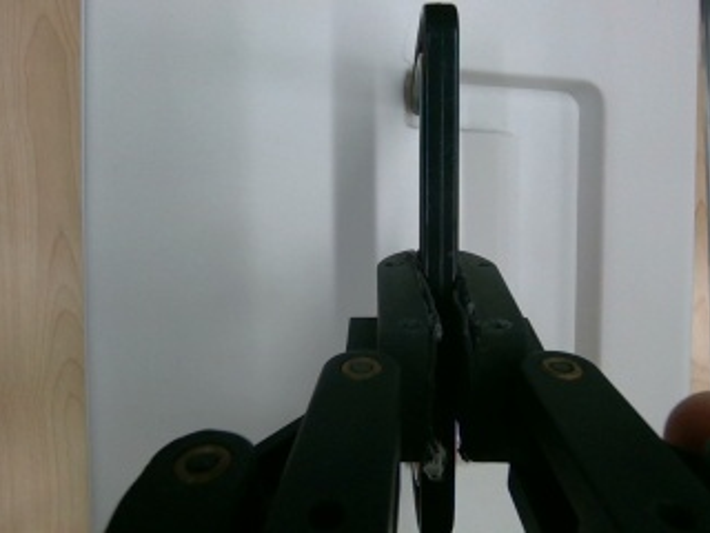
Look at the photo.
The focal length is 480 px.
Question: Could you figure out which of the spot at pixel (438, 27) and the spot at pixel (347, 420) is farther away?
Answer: The spot at pixel (438, 27).

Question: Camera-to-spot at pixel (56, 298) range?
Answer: About 30.1 cm.

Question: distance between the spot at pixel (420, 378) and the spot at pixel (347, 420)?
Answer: About 2.0 cm.

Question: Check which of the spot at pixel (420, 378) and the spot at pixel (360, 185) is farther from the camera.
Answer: The spot at pixel (360, 185).

